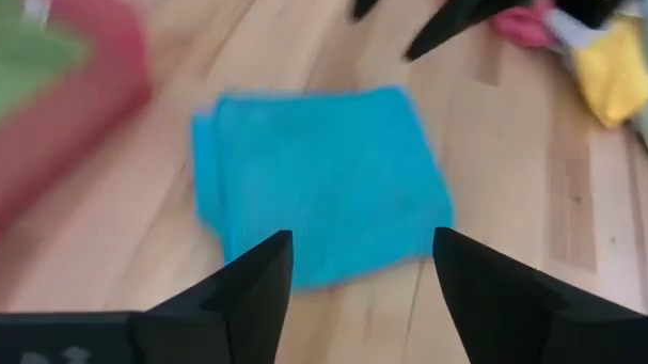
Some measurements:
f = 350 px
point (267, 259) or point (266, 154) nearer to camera point (267, 259)
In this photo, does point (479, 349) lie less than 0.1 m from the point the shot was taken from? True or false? true
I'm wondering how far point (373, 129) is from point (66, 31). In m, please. ~0.23 m
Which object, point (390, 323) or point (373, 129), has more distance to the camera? point (373, 129)
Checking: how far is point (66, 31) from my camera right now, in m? ~0.25 m
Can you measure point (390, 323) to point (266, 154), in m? ~0.13 m
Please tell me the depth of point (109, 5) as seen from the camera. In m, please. ~0.22 m
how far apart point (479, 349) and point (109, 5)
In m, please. ~0.27 m
